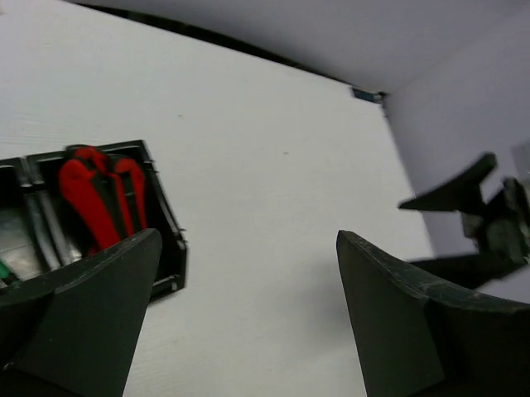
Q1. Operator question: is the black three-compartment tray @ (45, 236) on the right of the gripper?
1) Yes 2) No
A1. 2) No

